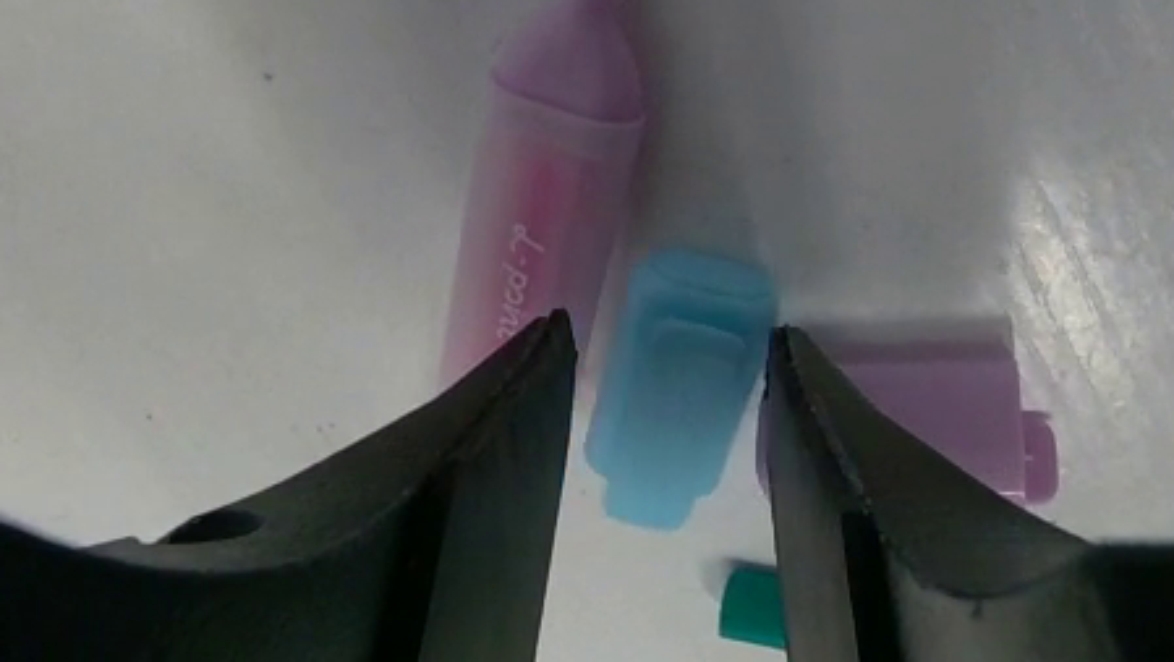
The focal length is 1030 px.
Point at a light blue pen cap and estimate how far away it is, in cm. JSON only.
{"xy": [696, 325], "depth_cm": 15.4}
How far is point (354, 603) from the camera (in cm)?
6.3
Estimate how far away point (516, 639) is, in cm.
11.3
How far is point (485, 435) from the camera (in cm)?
9.9
